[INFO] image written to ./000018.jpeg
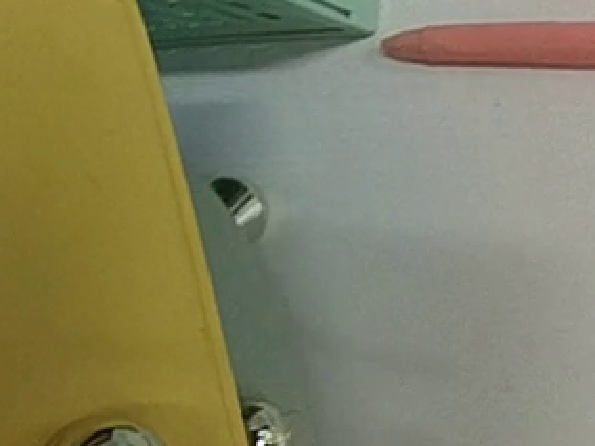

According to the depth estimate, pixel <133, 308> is 130 mm from the camera.
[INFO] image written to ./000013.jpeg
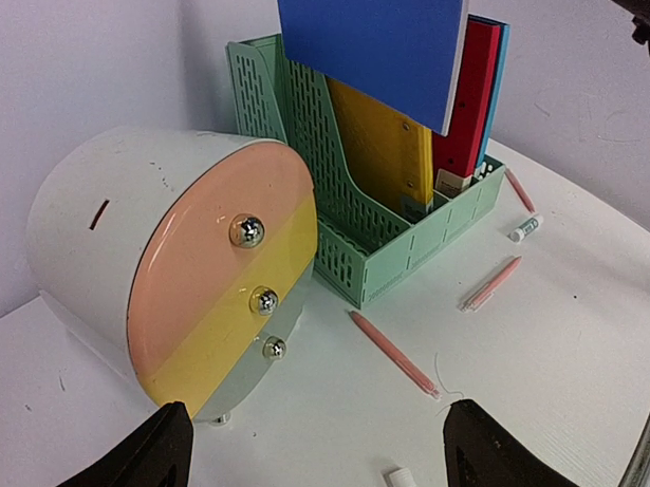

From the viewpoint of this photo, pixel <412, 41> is 236 mm away.
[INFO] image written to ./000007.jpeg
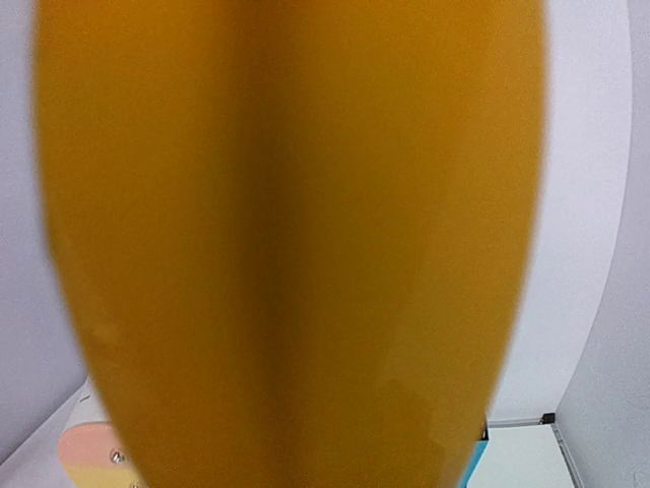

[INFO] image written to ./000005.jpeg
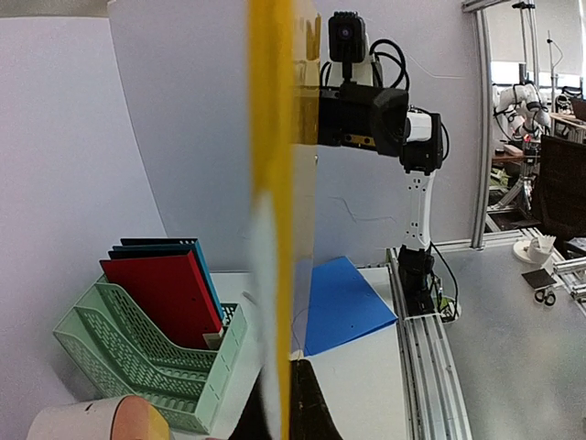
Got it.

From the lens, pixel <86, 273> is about 671 mm away.
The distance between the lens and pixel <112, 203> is 793 mm.
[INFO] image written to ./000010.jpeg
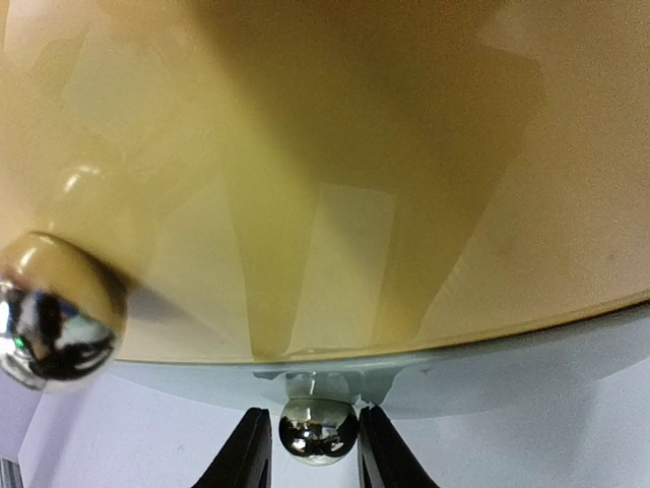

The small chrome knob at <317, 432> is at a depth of 86 mm.
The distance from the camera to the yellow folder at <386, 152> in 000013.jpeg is 415 mm.
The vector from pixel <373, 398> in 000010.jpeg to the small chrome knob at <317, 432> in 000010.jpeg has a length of 18 mm.
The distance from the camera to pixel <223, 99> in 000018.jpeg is 278 mm.
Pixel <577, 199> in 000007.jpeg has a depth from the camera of 473 mm.
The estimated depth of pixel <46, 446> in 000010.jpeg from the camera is 270 mm.
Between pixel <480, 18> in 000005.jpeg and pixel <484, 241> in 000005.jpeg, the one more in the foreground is pixel <480, 18> in 000005.jpeg.
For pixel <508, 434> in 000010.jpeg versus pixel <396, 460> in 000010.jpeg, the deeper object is pixel <508, 434> in 000010.jpeg.
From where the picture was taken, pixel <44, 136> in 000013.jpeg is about 368 mm away.
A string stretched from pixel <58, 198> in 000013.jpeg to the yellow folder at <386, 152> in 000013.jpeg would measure 345 mm.
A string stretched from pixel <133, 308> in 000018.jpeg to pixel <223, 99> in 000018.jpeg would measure 161 mm.
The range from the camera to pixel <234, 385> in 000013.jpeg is 301 mm.
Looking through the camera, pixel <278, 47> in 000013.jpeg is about 437 mm away.
